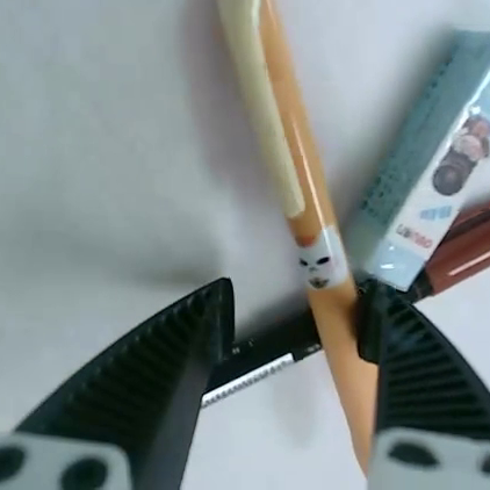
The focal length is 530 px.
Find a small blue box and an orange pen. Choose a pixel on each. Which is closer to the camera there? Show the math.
Small blue box: pixel (475, 98), depth ≈ 13.3 cm
Orange pen: pixel (256, 40), depth ≈ 11.1 cm
Compare the depths: 11.1 < 13.3
Closer to the camera: orange pen
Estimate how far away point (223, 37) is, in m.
0.138
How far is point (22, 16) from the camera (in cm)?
12.5
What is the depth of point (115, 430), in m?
0.086
